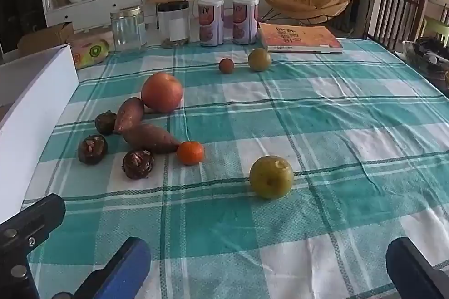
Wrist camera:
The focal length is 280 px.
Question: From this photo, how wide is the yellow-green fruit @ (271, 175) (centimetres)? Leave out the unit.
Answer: 4.9

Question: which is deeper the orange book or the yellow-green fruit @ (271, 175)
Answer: orange book

